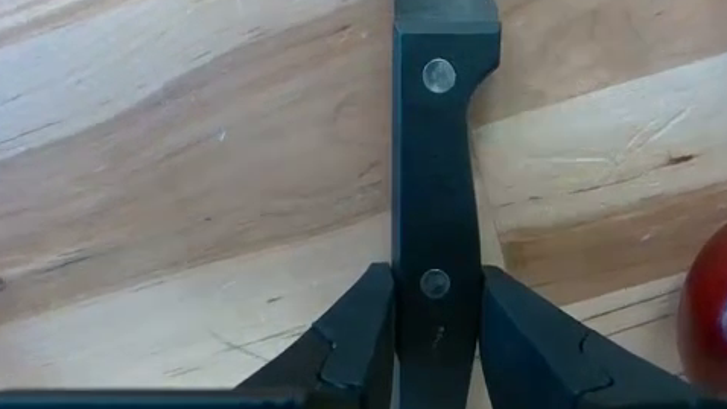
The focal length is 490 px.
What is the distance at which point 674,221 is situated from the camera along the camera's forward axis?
3.98 inches

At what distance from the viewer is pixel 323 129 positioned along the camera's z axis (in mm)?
99

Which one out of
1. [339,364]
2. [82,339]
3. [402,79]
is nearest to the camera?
[339,364]

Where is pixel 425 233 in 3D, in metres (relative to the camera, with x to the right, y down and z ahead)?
(0.012, 0.005, 0.092)

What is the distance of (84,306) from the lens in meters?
0.109

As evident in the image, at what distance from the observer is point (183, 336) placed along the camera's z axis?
0.110 metres

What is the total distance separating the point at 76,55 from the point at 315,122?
0.155 feet

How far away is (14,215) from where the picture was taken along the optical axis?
104 mm

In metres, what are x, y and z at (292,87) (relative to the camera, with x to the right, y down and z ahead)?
(-0.014, -0.023, 0.097)

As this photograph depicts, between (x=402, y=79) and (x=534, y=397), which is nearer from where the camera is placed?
(x=534, y=397)

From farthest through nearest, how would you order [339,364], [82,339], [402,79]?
[82,339]
[402,79]
[339,364]

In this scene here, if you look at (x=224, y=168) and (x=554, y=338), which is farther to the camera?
(x=224, y=168)

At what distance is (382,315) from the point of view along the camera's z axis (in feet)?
0.258

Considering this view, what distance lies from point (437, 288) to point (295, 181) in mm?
35

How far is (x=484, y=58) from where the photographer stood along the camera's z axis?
0.085 m

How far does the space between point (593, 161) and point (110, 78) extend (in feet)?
0.320

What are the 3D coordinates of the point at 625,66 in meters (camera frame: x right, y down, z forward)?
(0.052, -0.027, 0.094)

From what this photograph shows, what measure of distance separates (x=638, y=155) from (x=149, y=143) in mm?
99

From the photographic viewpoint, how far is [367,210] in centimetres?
10.3

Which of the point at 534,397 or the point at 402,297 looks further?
the point at 402,297

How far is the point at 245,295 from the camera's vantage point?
0.352 ft

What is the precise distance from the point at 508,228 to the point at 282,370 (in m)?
0.059
